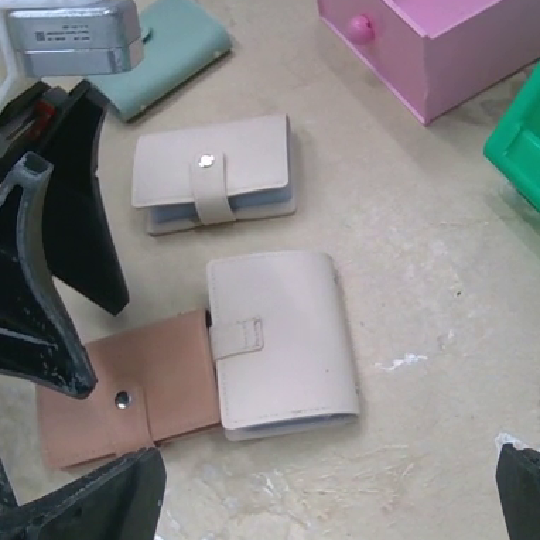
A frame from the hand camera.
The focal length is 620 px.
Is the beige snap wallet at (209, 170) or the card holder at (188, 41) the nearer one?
The beige snap wallet.
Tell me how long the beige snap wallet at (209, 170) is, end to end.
~10.4cm.
